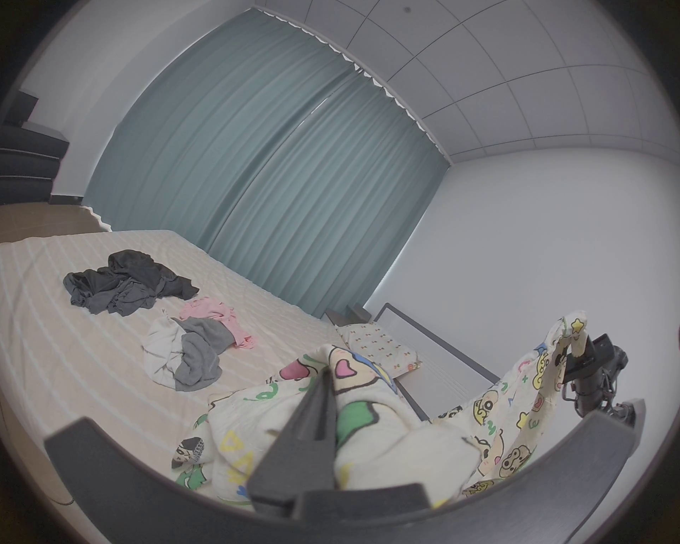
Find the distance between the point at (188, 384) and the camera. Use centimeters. 33 cm
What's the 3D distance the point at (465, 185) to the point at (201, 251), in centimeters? 264 cm
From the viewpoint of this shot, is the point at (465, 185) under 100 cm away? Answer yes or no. no
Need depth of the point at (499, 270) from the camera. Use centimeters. 101 cm
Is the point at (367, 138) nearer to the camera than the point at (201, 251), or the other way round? the point at (201, 251)
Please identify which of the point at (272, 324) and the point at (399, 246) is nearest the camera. the point at (272, 324)
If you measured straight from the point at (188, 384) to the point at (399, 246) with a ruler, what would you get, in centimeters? 210 cm
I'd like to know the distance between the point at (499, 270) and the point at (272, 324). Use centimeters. 150 cm
